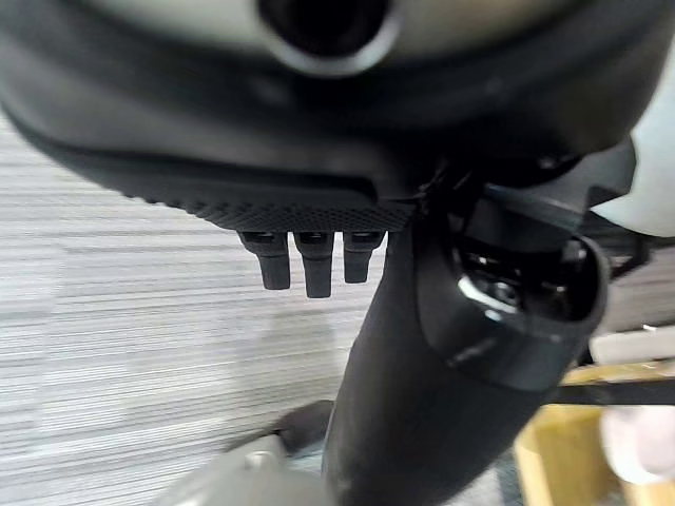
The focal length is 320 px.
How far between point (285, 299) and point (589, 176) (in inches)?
20.93

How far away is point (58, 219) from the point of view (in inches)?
20.04

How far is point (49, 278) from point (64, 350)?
11.2 cm

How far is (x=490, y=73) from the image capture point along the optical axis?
0.04 m

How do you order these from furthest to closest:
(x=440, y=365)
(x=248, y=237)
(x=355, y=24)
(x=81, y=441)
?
(x=81, y=441), (x=248, y=237), (x=440, y=365), (x=355, y=24)

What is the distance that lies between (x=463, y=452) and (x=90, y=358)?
59.7 cm

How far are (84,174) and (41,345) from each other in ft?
1.96

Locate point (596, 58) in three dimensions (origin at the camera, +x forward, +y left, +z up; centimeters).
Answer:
(4.3, -3.3, 2.8)

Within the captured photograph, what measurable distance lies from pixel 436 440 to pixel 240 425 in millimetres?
531

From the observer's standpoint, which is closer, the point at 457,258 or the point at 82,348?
the point at 457,258

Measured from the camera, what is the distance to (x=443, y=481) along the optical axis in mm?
78

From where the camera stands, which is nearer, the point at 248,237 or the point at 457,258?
the point at 457,258

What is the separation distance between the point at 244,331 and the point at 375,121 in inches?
21.15

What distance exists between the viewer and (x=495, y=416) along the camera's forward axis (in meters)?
0.06

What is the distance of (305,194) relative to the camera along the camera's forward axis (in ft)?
0.21

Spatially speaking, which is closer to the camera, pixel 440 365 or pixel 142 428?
pixel 440 365

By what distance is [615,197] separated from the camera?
0.208ft

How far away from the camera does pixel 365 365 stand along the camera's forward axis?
0.272ft

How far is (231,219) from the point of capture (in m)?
0.09

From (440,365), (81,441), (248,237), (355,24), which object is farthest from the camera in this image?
(81,441)

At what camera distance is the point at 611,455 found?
14.10 inches

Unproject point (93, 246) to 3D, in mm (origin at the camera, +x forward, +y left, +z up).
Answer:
(513, 410, 32)

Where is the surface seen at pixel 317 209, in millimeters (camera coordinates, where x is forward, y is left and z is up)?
(75, 8, 13)
